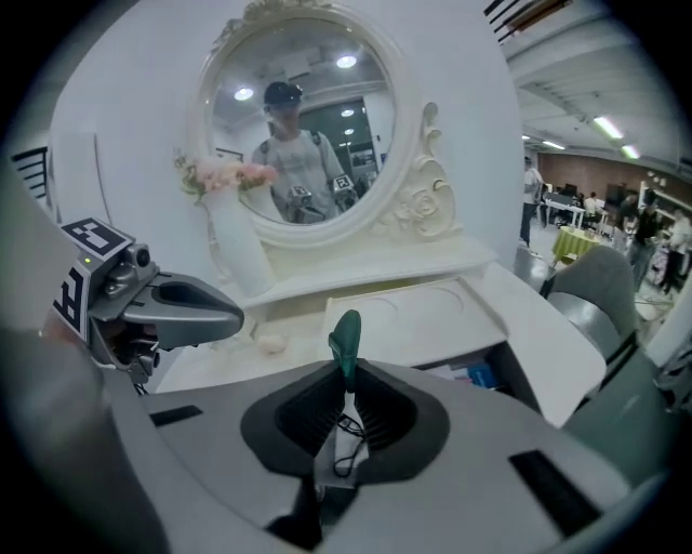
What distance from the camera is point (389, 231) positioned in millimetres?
383

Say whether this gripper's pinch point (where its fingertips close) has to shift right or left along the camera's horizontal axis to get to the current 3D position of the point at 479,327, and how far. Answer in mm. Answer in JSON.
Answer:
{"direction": "right", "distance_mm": 180}

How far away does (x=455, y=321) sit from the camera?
7.89 inches

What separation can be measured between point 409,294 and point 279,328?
0.31 m

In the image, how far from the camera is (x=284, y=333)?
35.5 centimetres

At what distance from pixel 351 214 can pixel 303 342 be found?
0.30 m

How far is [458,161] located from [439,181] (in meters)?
0.07

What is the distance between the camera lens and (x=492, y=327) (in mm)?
172

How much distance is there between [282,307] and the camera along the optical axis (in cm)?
44.0

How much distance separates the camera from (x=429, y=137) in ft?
0.87

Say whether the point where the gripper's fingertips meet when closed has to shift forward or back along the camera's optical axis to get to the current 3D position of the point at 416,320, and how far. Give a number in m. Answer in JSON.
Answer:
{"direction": "forward", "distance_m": 0.115}

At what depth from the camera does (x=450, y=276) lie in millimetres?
293

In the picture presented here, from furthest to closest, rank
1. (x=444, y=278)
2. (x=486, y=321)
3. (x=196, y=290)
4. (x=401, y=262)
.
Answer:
(x=401, y=262)
(x=444, y=278)
(x=486, y=321)
(x=196, y=290)

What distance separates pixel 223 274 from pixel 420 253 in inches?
22.00

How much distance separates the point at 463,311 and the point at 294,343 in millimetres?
317

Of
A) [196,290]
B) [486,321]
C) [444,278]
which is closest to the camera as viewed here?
[196,290]

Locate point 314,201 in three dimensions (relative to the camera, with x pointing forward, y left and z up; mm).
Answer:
(399, 92, 200)

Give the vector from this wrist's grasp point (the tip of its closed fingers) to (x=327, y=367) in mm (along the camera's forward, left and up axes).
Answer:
(-11, 7, -2)

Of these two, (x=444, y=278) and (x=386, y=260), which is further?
(x=386, y=260)

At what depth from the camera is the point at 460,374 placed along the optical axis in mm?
182

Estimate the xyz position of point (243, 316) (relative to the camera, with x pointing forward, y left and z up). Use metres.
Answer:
(0.148, 0.107, -0.038)

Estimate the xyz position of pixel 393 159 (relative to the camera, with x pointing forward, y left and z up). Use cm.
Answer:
(30.4, -9.4, 25.8)

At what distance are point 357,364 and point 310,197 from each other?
1.359ft

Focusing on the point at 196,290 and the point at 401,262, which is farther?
the point at 401,262

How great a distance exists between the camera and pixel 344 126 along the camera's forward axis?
317 mm

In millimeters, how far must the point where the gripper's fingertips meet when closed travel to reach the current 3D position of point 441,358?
135
